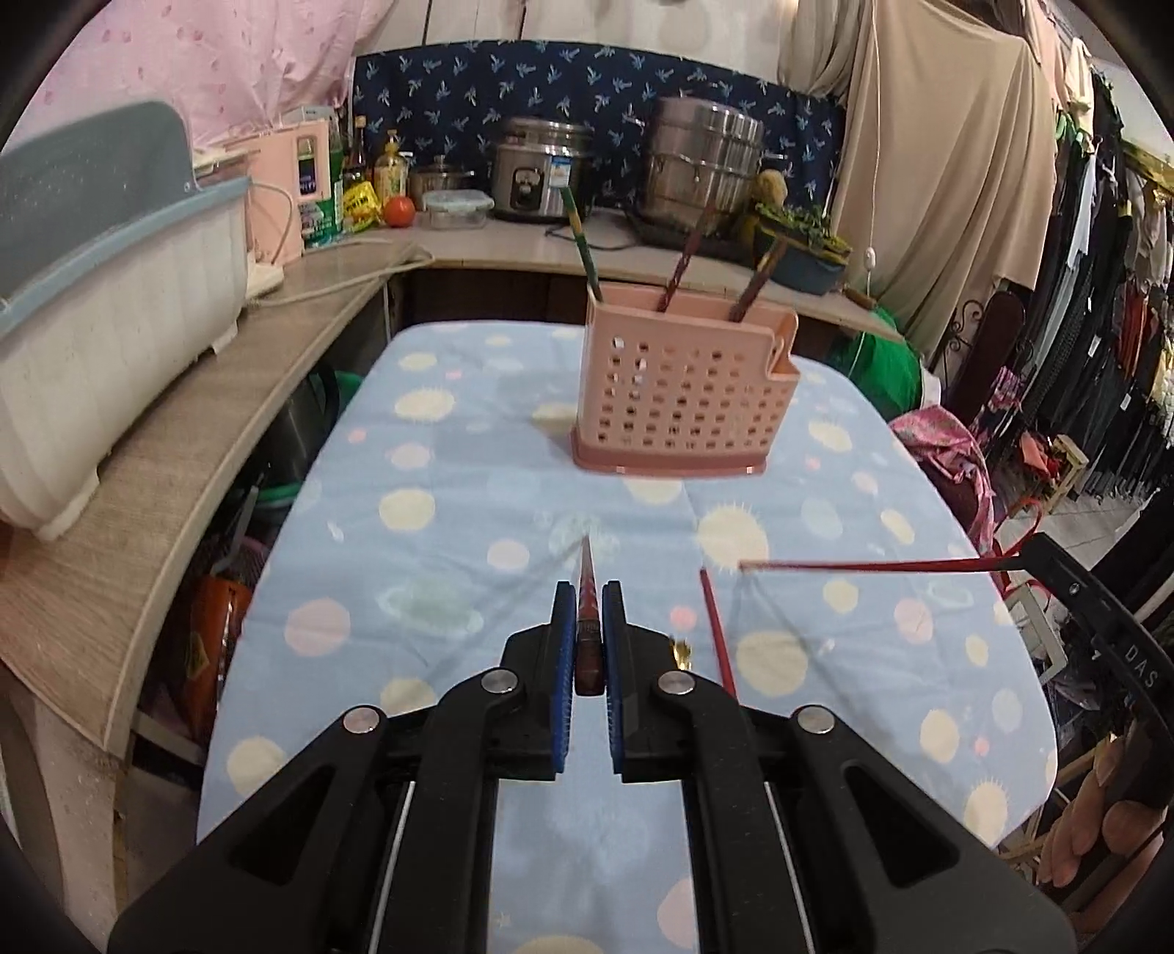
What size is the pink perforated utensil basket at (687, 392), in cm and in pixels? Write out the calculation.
Physical span ≈ 15.9 cm
Endpoints: (678, 476), (698, 293)
Span in pixels = sqrt((698 - 678)^2 + (476 - 293)^2) = 184 px
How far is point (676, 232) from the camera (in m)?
0.879
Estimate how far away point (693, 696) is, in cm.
7.3
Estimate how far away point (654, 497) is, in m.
0.366
